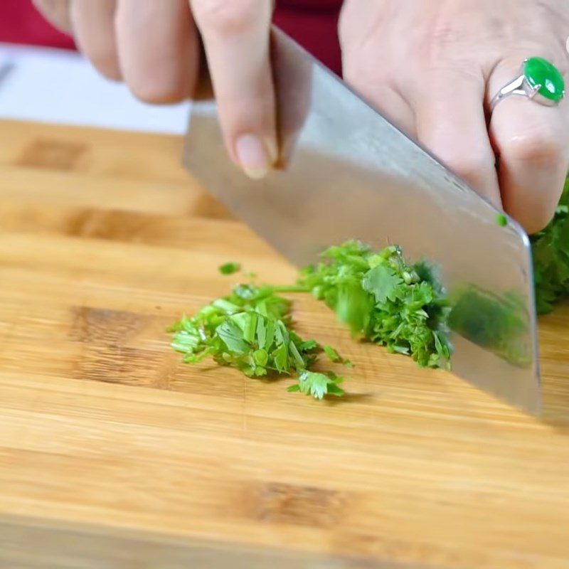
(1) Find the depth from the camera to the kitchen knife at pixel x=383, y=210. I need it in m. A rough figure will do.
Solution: 0.49 m
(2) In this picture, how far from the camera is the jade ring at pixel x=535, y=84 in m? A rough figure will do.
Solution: 0.46 m
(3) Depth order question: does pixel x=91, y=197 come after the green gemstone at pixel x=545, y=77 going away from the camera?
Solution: Yes
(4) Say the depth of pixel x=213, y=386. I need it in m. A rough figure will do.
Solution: 0.46 m
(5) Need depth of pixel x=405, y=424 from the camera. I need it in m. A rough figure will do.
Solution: 0.45 m
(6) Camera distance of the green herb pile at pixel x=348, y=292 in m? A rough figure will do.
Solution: 0.48 m
